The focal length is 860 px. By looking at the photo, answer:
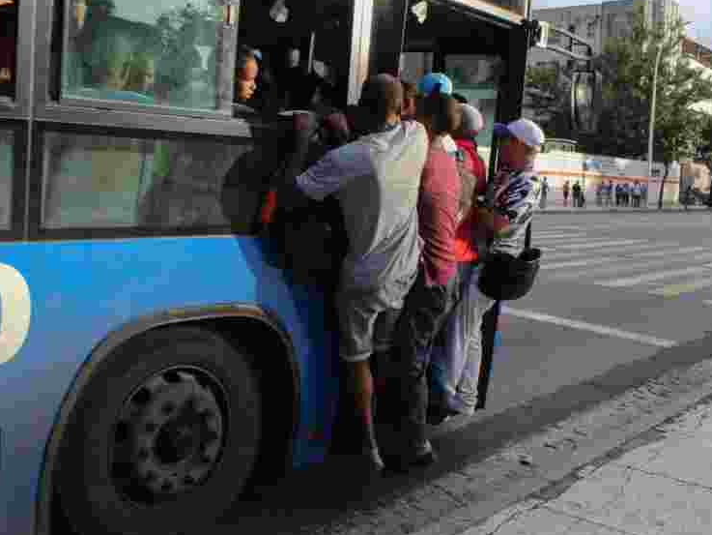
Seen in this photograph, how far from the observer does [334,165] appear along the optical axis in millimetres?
3596

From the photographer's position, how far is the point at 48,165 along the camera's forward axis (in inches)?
106

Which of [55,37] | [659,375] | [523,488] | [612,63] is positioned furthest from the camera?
[612,63]

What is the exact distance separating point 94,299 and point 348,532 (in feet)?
5.27

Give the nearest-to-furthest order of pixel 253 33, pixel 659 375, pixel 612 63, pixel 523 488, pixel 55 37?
pixel 55 37 → pixel 253 33 → pixel 523 488 → pixel 659 375 → pixel 612 63

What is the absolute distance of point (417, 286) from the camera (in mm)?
4184

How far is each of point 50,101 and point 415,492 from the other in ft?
8.45

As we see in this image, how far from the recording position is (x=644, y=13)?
71.2 meters

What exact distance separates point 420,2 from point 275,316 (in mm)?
1918

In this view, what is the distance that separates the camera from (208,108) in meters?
3.20

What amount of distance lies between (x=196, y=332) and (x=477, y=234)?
1975mm

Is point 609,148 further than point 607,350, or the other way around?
point 609,148

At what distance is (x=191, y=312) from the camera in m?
3.14

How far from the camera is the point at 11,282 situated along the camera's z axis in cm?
260

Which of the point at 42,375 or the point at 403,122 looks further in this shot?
the point at 403,122

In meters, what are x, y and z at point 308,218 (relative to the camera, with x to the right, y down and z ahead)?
(-0.20, -0.21, 3.65)

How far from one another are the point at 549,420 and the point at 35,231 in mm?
3942

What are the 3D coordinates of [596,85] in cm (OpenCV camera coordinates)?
(154, -117, 551)

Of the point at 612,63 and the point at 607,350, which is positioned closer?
the point at 607,350

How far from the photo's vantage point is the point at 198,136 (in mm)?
3164

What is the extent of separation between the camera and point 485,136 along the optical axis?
5255 millimetres

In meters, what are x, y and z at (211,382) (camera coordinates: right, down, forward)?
(-0.57, 0.45, 3.36)

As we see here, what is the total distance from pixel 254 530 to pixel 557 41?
12.0ft
